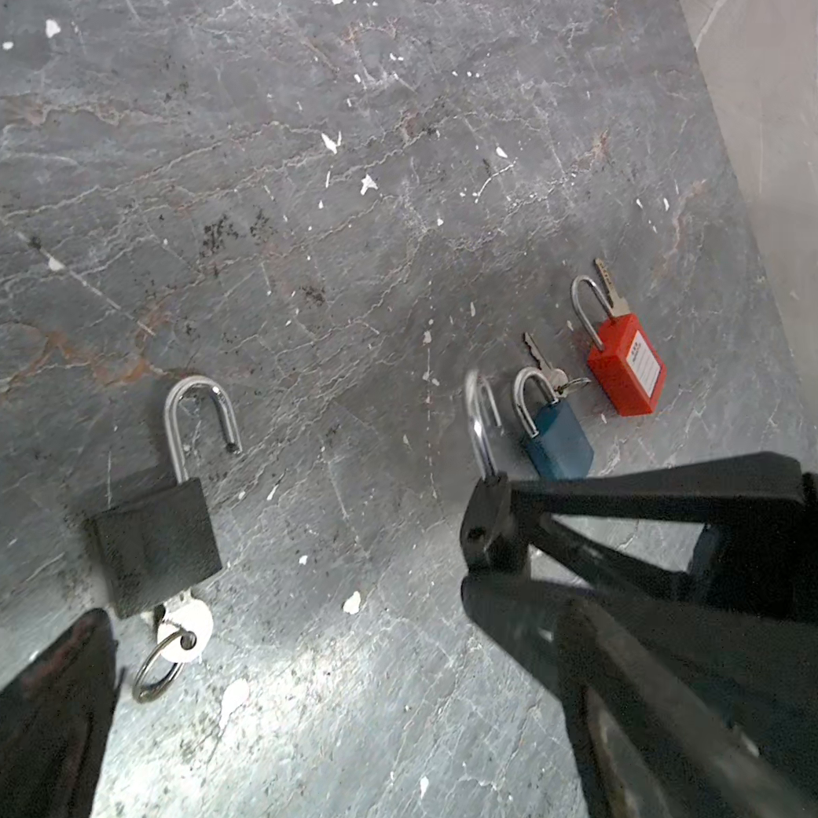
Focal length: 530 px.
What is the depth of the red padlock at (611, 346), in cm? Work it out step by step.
Actual size: about 3.9 cm
Opposite edges: (588, 360), (641, 329)
Size in pixels = sqrt((641 - 588)^2 + (360 - 329)^2) = 61 px
Depth = focal length * actual size / size in pixels = 530 * 3.9 / 61 = 33.9 cm
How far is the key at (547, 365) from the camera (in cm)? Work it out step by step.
Actual size: about 3.8 cm
Opposite edges: (523, 334), (564, 387)
Size in pixels = sqrt((564 - 523)^2 + (387 - 334)^2) = 67 px
Depth = focal length * actual size / size in pixels = 530 * 3.8 / 67 = 30.1 cm
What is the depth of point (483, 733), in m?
0.223
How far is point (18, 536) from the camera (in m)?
0.147
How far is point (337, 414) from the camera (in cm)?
21.3
